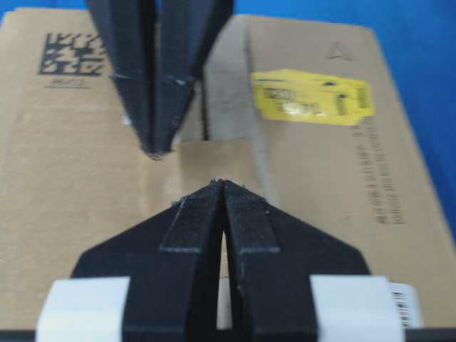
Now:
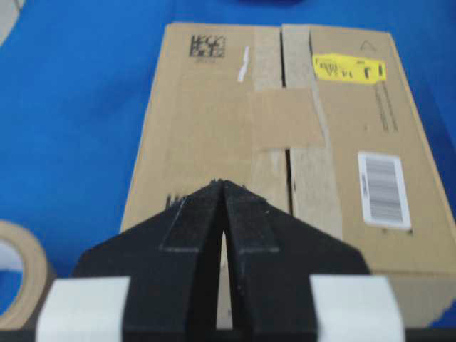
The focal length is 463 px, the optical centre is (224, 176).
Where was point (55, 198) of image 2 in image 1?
out of view
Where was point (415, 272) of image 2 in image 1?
out of view
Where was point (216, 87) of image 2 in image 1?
[83, 139]
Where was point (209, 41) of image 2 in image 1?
[77, 44]
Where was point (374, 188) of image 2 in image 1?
out of view
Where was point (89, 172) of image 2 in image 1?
out of view
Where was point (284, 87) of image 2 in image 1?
[206, 138]
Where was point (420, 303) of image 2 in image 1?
out of view
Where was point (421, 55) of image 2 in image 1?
[394, 44]
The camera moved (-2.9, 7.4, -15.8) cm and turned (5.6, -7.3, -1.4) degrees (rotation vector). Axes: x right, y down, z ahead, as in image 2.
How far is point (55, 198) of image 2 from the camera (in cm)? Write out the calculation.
In image 1: out of view, so can't triangulate
Estimated depth: about 42.6 cm
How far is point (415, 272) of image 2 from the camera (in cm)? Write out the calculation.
In image 1: out of view, so can't triangulate
Estimated depth: about 26.4 cm
